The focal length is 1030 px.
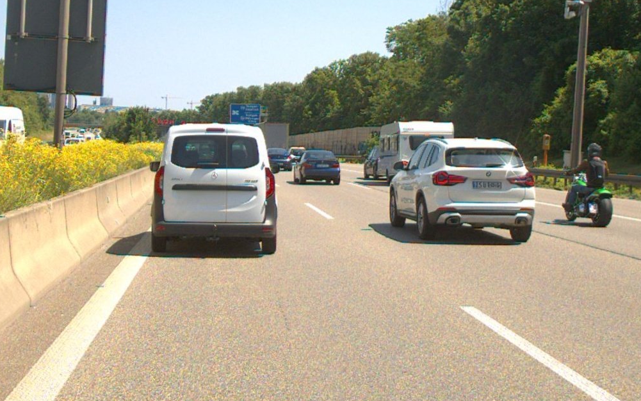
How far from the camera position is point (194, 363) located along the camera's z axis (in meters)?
7.44

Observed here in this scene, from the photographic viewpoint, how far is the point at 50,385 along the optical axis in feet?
21.7

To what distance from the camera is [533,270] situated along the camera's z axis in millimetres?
13380

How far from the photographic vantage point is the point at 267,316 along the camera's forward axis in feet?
31.3

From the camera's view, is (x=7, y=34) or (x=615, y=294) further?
(x=7, y=34)

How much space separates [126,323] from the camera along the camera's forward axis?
8.84m

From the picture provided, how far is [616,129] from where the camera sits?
200 feet

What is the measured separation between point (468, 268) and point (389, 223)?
24.9ft

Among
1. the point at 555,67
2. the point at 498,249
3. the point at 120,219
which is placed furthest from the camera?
the point at 555,67

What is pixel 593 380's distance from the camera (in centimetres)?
710

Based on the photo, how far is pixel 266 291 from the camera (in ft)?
36.0

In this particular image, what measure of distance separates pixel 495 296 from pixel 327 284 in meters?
1.86

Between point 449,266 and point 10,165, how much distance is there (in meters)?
5.80

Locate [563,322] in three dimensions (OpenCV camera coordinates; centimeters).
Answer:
(217, 103, 946)

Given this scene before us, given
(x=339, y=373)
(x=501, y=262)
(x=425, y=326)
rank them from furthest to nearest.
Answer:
(x=501, y=262), (x=425, y=326), (x=339, y=373)

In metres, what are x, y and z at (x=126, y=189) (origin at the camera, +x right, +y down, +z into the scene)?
(-4.15, -0.23, 21.96)

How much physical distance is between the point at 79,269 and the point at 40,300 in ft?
8.46

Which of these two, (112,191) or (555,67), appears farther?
(555,67)

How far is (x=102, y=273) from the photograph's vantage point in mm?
12313

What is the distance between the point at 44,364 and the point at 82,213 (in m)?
7.50

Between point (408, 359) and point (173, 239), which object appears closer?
point (408, 359)

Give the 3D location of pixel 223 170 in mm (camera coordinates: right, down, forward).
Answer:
(-1309, -384, 13909)

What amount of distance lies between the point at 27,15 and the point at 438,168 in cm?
788
